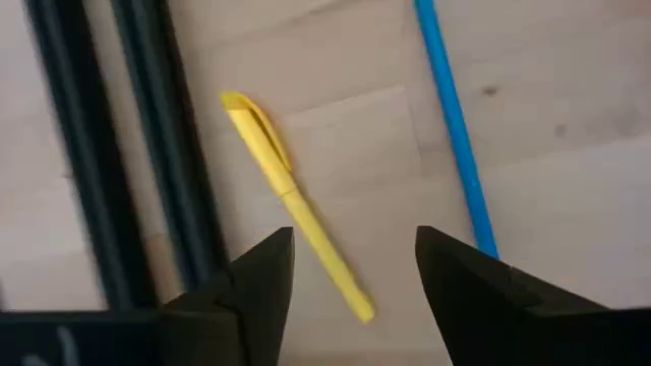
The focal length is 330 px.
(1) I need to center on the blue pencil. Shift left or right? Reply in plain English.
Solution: My answer: right.
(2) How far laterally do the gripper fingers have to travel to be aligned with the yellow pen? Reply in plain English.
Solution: That's 2.6 cm to the left.
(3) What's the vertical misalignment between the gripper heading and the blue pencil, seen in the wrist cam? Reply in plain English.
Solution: Target offset 2.8 cm up.
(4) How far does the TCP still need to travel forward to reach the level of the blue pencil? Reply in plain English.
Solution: Approximately 4.8 cm.
